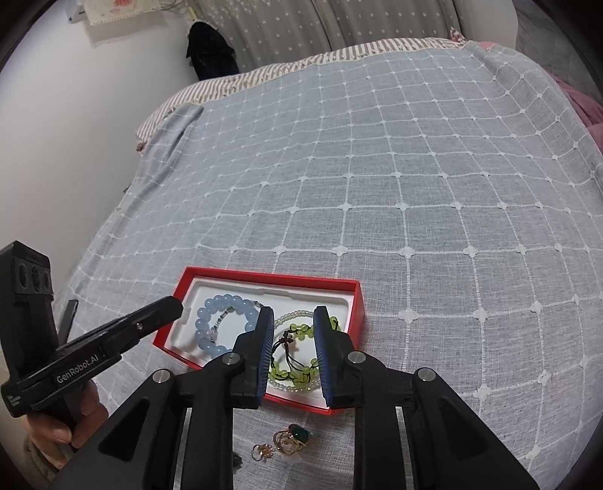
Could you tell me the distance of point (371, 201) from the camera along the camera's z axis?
0.285 m

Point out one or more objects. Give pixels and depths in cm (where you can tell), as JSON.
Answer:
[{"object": "blue bead bracelet", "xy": [222, 303]}, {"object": "green bead bracelet", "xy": [298, 330]}, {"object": "white wall", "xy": [75, 151]}, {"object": "open red box", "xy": [264, 278], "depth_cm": 19.4}, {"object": "grey-blue bedspread", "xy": [396, 189], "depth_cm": 28.6}, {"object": "green stone", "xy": [299, 433], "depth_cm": 14.1}]

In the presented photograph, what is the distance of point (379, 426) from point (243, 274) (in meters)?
0.173

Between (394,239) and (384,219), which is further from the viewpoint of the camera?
(384,219)

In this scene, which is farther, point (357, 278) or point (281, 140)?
point (281, 140)

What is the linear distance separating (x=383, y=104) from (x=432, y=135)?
165 mm

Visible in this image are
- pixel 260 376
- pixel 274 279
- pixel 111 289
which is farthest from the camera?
pixel 111 289

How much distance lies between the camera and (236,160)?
519mm

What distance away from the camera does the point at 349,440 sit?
134mm

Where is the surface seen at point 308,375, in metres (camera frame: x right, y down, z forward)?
(0.009, 0.085, 0.147)

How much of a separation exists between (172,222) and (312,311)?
0.389 m

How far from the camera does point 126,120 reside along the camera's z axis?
1261 mm

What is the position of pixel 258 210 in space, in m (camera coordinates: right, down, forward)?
(-0.057, -0.067, 0.346)

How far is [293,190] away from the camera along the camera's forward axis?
34.8 centimetres

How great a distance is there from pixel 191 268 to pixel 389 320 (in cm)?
20.2

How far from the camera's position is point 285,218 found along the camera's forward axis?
0.312 metres

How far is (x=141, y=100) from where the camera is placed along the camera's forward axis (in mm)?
1339

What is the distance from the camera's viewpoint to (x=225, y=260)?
30.0 cm
